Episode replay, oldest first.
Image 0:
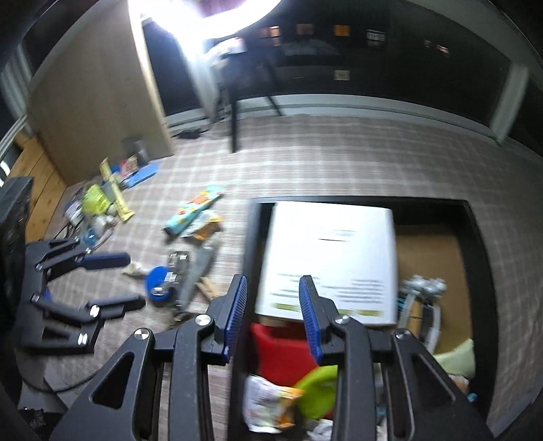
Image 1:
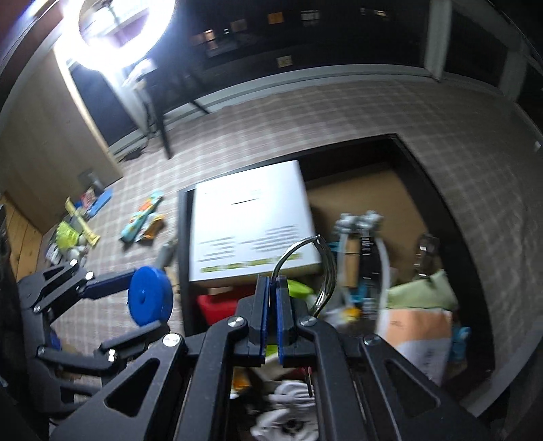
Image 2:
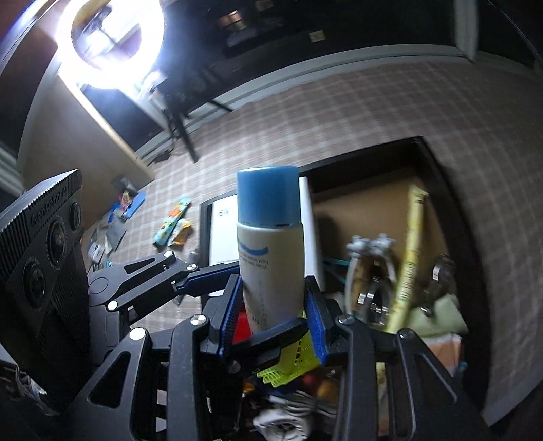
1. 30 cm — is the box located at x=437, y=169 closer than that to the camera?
yes
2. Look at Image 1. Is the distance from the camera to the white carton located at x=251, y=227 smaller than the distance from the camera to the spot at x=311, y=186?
yes
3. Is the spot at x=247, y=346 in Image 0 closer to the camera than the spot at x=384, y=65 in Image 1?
yes
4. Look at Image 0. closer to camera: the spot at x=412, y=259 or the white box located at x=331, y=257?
the white box located at x=331, y=257
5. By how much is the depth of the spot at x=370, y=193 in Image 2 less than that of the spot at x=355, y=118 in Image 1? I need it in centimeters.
9.2 cm
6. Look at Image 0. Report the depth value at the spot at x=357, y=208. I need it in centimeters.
20.8 cm
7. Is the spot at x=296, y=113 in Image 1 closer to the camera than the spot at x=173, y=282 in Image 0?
no
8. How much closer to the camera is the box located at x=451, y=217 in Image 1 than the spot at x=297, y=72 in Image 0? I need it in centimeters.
20.2 cm
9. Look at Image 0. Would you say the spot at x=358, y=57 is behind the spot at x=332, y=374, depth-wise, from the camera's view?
yes
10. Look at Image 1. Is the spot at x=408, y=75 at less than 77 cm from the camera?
yes
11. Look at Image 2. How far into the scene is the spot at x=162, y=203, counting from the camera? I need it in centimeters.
41.9 cm
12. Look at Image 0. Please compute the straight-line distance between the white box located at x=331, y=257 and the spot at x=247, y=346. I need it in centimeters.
11.7 cm
